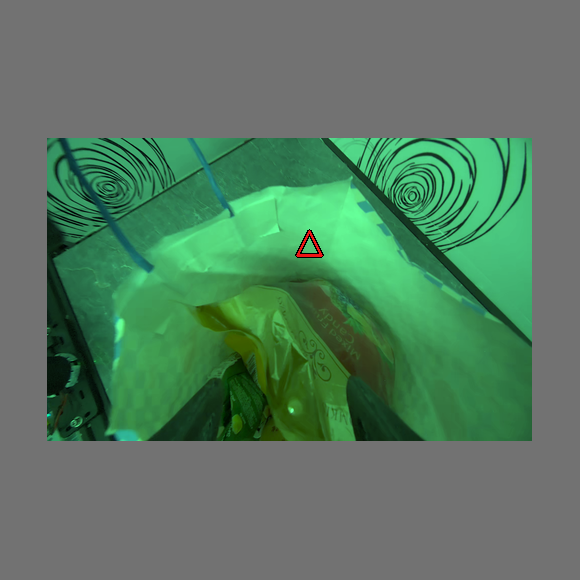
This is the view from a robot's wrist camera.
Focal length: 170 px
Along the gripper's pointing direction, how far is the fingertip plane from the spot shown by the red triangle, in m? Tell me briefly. Still 0.116 m.
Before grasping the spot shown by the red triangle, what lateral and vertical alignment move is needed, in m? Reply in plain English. 0.028 m to the right and 0.048 m up in the gripper's own frame.
